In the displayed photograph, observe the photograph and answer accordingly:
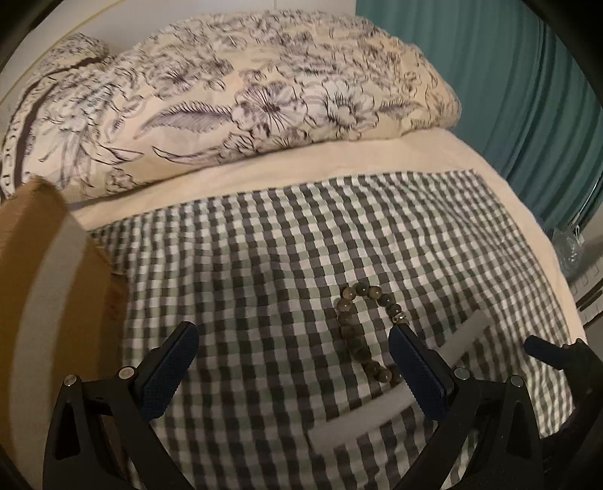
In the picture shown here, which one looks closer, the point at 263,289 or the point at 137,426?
the point at 137,426

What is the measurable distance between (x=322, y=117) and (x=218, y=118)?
0.15m

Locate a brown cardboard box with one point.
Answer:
(49,302)

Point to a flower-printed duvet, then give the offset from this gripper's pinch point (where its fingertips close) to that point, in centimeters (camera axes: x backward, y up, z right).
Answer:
(245, 94), offset (-12.2, 25.5, -6.3)

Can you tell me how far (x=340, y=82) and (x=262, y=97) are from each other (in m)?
0.13

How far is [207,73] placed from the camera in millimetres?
234

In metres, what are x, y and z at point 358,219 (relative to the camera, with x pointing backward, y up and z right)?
(-0.238, 0.042, 0.070)

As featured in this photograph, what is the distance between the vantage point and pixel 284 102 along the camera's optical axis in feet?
0.88

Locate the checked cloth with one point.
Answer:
(264, 264)

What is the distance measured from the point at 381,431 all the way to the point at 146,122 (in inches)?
16.16

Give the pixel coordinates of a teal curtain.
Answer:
[528, 94]

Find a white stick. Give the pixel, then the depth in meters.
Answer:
[362, 418], 0.134 meters

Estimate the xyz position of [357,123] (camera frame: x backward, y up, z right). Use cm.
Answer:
(-31.6, 21.6, 10.3)

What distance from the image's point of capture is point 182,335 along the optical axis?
0.307 ft

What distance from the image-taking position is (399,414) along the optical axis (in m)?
0.13

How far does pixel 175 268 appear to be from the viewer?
0.697 feet

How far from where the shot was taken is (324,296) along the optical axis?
0.642 feet

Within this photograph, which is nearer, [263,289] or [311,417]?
[311,417]

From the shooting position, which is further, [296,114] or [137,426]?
[296,114]

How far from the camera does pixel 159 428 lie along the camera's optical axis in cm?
12.6

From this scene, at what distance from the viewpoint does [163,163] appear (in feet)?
0.87

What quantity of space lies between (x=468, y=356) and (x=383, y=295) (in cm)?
10.5
